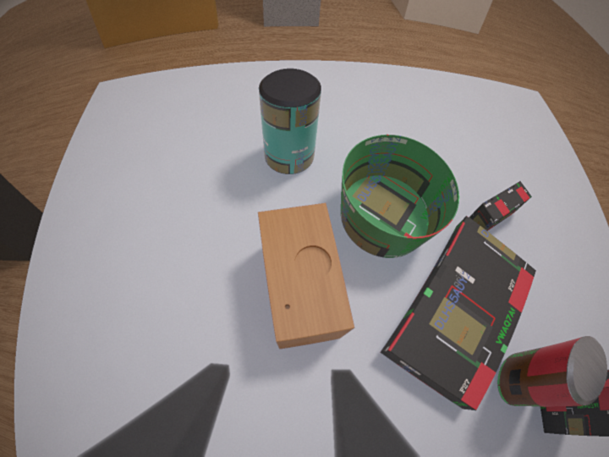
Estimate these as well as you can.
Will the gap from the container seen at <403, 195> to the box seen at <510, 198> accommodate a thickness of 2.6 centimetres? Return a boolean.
True
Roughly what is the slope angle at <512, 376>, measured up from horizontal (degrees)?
Approx. 90 degrees
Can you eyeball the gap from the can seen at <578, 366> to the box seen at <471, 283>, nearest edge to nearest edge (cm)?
Approx. 1.7 centimetres
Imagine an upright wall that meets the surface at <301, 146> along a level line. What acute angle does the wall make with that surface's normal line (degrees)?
Approx. 90 degrees
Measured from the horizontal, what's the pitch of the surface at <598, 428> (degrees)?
Approx. 90 degrees
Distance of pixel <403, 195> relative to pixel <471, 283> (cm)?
Approx. 14.1 centimetres
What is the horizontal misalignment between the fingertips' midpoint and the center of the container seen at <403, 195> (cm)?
Approx. 21.6 centimetres
